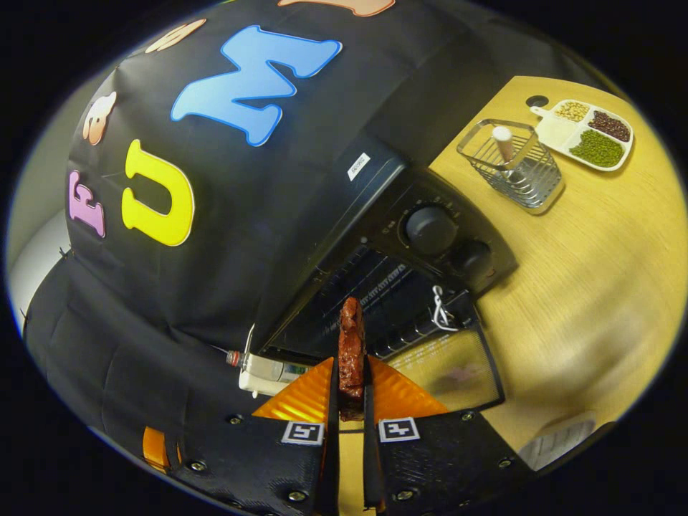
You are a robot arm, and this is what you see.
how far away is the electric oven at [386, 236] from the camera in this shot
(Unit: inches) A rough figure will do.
7 in.

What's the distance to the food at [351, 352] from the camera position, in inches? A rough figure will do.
It's about 4 in away.

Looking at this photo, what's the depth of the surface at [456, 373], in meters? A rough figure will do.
I'd estimate 0.19 m.

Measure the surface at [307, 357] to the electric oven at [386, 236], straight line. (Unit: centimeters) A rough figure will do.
Estimated: 26 cm.

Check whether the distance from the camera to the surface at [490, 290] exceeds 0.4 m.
no

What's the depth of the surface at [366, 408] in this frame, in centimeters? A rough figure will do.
Roughly 8 cm.

